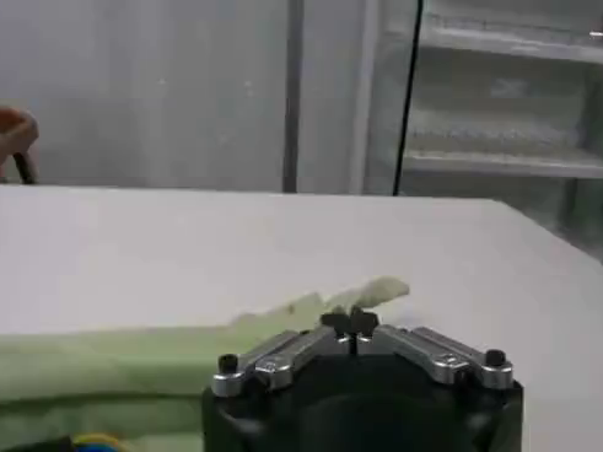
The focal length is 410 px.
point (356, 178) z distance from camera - 1.86 m
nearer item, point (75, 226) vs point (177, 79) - point (75, 226)
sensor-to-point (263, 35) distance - 1.73 m
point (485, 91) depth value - 1.56 m
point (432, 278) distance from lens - 0.41 m
